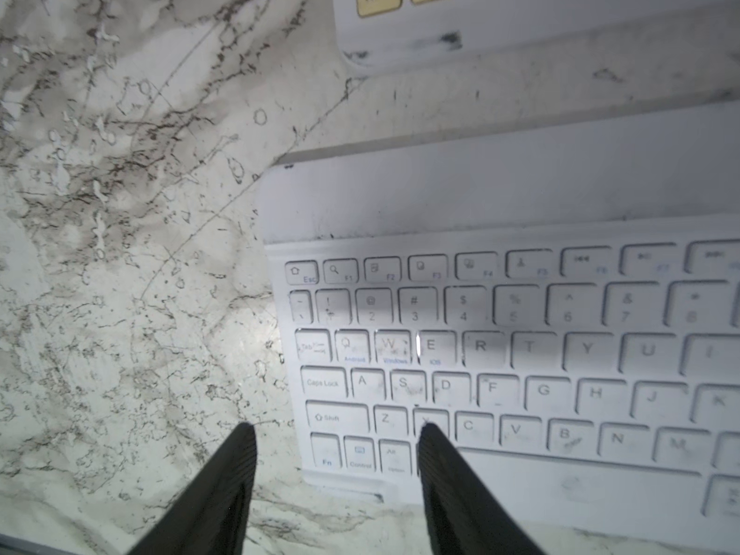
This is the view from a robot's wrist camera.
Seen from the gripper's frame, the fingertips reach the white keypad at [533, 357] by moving 74 mm right, 5 mm up and 31 mm forward.
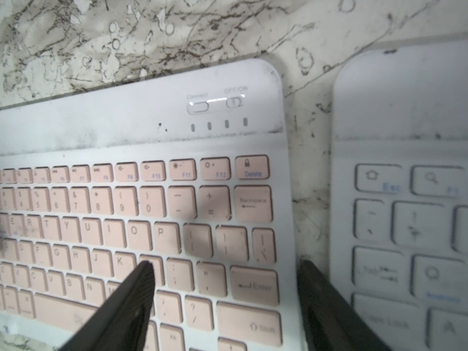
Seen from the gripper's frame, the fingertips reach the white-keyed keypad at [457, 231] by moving 76 mm right, 31 mm up and 6 mm back.
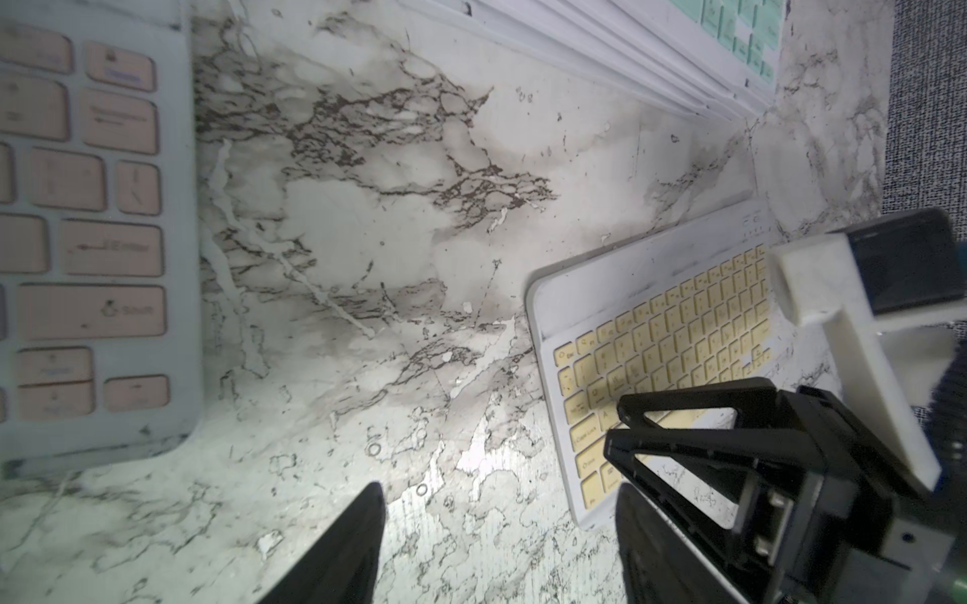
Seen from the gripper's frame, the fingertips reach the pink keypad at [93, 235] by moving 113 mm left, 62 mm up and 32 mm forward.
